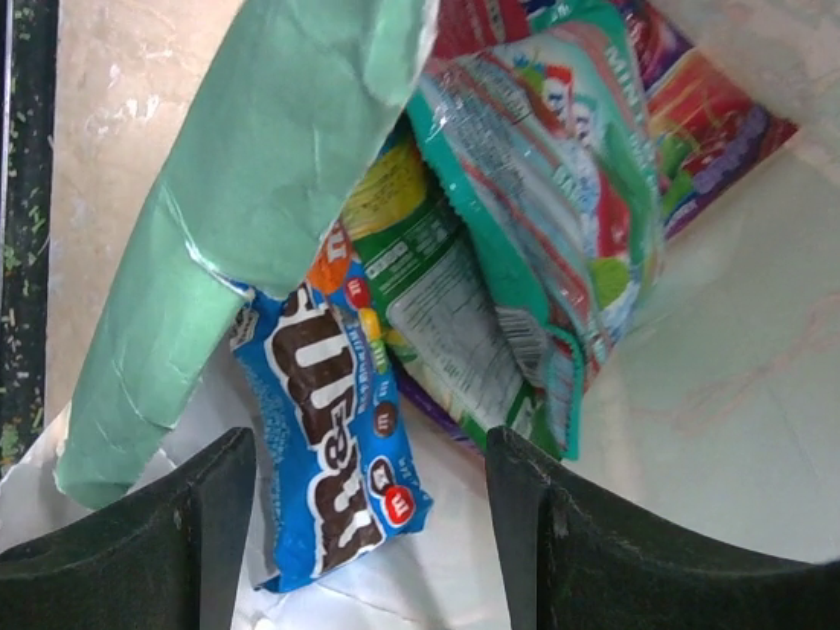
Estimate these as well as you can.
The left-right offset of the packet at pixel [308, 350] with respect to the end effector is 0.6in to the left.
